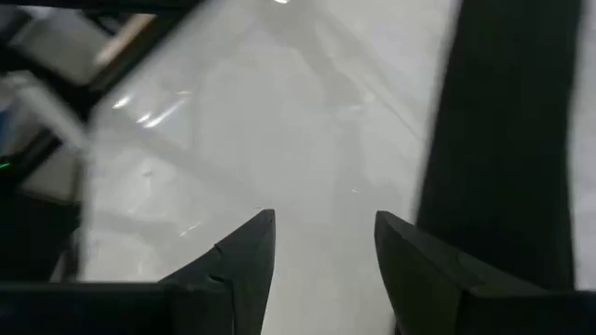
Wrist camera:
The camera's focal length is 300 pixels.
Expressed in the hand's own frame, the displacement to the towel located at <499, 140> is 9.1 cm right, 1.6 cm up and 5.2 cm forward.
